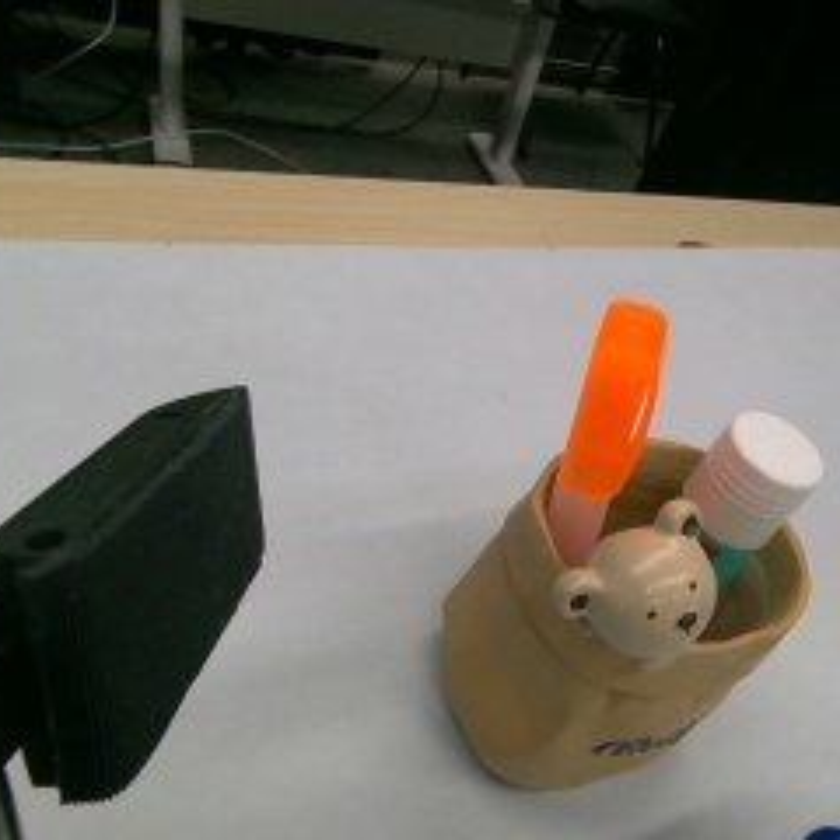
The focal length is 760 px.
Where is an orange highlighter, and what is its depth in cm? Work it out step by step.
Position in the image: (621, 383)
Edge pixels: (574, 425), (641, 444)
Apparent span = √((641 − 574)² + (444 − 425)²) = 70 px
Physical span ≈ 1.5 cm
Distance = focal length × physical span / apparent span = 760 × 1.5 / 70 = 16.3 cm
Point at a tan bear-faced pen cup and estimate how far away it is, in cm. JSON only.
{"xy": [568, 708], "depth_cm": 18.5}
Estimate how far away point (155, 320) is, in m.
0.300
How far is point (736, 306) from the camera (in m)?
0.447
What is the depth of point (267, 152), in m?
1.586
